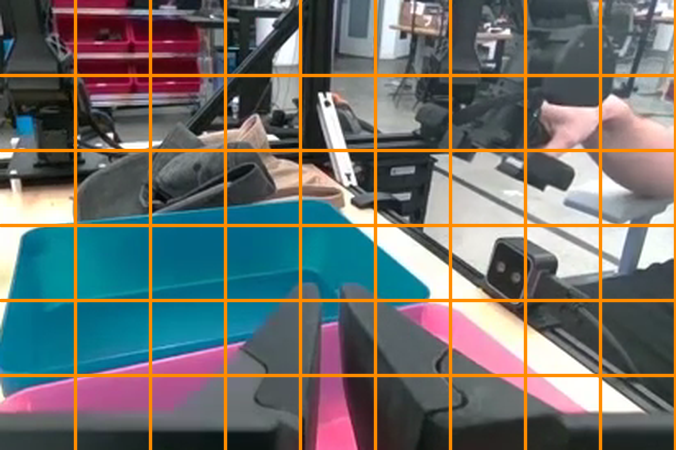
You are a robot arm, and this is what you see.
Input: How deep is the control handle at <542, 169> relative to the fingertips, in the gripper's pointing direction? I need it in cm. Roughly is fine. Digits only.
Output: 35
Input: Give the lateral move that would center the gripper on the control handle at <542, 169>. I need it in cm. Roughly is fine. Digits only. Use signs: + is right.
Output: 21
